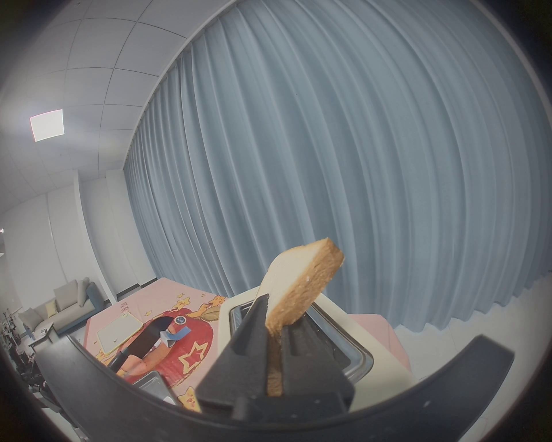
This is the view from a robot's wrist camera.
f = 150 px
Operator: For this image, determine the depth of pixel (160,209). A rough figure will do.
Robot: 65 in
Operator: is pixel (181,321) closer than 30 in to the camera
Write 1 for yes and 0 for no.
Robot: 1
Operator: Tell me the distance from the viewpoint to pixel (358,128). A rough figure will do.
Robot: 22 in
